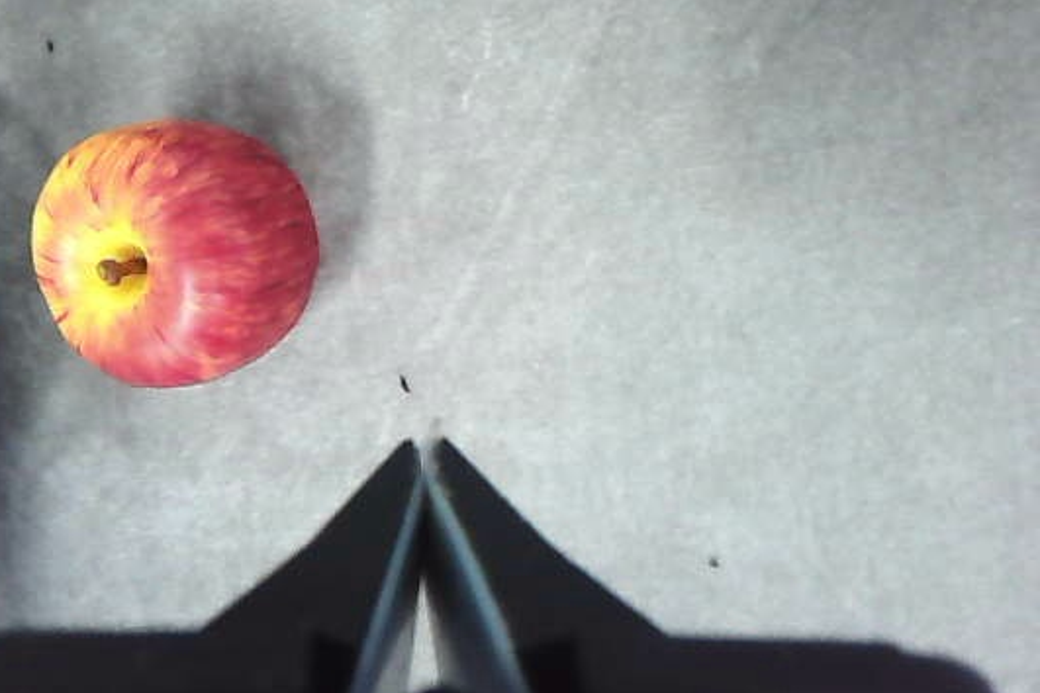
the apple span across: 76 millimetres.
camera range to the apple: 223 millimetres.
